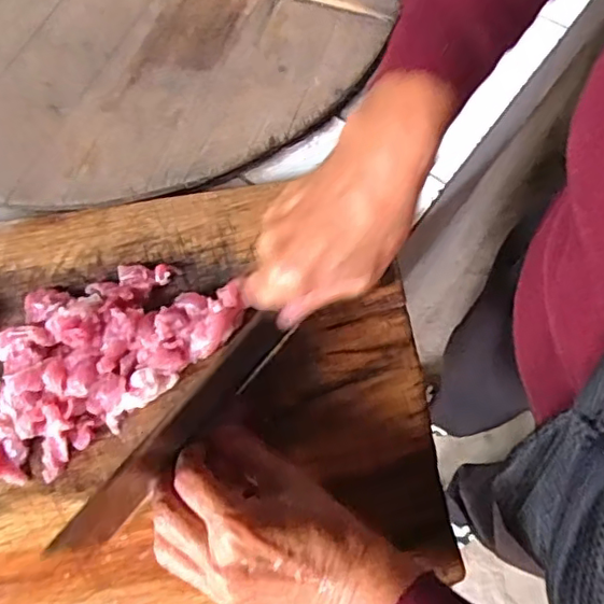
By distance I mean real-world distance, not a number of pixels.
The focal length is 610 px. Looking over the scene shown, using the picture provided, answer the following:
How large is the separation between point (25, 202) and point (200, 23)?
0.721ft

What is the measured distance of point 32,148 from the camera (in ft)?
1.57

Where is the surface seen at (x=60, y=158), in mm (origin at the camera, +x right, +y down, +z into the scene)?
(-192, -114, 473)

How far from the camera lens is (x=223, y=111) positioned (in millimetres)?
485

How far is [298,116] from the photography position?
0.48m

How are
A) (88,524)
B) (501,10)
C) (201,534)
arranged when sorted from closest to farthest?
(501,10)
(201,534)
(88,524)

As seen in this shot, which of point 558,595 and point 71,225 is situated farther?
point 71,225

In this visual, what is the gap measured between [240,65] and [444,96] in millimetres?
268

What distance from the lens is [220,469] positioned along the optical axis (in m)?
0.39

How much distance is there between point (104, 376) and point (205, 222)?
0.421 ft

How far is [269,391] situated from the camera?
41.6cm

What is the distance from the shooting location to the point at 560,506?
0.29 metres

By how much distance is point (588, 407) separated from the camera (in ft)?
0.92

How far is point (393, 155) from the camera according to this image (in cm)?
29.1

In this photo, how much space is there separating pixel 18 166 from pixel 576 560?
1.456 ft

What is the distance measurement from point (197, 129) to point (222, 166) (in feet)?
0.13

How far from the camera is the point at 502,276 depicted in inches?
21.04

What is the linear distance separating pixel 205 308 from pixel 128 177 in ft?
0.41

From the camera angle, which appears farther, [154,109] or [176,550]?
[154,109]

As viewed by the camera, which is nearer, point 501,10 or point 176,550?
point 501,10

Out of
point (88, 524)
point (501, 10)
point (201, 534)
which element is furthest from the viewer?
point (88, 524)

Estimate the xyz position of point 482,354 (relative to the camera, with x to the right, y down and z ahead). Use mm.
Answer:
(187, 50, 659)

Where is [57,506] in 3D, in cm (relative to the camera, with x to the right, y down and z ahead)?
(-15.0, 12.1, 40.2)
